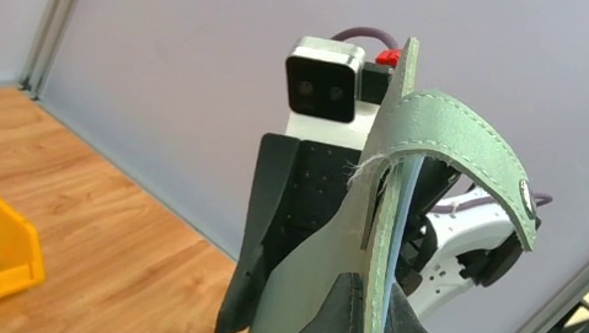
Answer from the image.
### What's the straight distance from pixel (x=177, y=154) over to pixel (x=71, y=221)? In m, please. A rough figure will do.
0.26 m

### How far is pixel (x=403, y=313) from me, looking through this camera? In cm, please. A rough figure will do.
10 cm

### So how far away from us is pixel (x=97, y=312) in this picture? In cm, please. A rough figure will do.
73 cm

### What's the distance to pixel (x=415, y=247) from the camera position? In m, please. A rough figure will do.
0.43 m

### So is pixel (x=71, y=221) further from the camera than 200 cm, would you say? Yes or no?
No

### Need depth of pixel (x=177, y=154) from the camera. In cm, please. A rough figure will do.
106 cm

